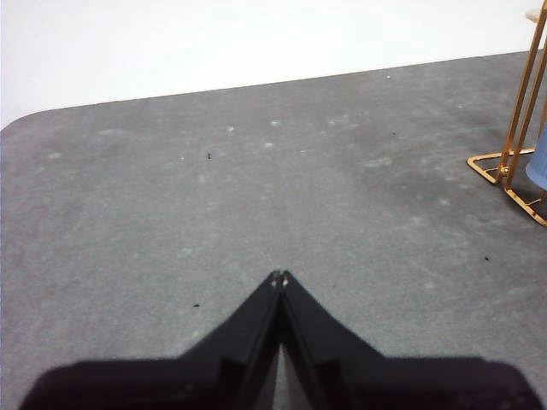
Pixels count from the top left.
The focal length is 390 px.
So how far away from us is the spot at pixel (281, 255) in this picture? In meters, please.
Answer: approximately 0.314 meters
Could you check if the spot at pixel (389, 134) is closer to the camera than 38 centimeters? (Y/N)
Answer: N
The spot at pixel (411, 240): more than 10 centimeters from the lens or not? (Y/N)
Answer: Y
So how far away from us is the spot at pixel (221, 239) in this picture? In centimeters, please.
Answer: approximately 33.7 centimeters
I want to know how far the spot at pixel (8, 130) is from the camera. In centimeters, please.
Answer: approximately 61.2 centimeters
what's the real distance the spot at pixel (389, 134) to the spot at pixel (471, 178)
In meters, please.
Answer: approximately 0.127 meters
